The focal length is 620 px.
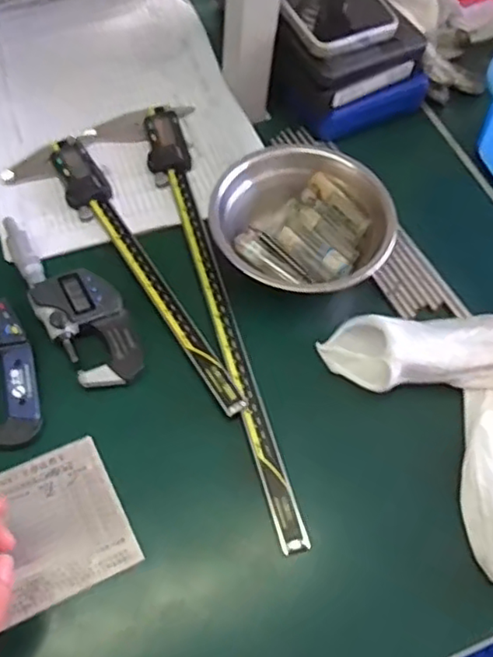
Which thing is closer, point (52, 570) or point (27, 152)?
point (52, 570)

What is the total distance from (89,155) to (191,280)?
142 mm

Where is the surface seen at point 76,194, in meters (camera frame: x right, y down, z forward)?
(-0.132, -0.103, 0.487)

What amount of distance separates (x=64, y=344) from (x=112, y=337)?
1.29 inches

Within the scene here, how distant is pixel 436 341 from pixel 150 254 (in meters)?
0.217

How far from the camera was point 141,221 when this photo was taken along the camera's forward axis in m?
0.487

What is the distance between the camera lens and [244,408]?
1.339 ft

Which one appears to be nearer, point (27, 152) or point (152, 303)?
point (152, 303)

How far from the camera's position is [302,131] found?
550mm

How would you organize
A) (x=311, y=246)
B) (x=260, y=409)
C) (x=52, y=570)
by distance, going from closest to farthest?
(x=52, y=570) → (x=260, y=409) → (x=311, y=246)

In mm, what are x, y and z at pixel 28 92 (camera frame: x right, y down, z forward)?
(-191, -204, 553)

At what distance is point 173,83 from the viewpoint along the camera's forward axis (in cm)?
57.1

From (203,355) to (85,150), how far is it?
0.684 feet

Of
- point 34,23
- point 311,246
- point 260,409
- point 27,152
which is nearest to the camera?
point 260,409

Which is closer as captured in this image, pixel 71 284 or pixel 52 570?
pixel 52 570

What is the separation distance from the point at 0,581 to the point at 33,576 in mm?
50

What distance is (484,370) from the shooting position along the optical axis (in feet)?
1.382

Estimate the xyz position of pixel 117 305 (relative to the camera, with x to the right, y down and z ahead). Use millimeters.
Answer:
(-92, -16, 441)

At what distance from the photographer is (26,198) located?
1.612 ft

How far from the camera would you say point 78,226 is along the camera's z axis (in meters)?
0.484

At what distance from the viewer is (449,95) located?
58.1cm

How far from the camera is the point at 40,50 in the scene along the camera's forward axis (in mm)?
578

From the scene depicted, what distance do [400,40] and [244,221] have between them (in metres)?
0.186
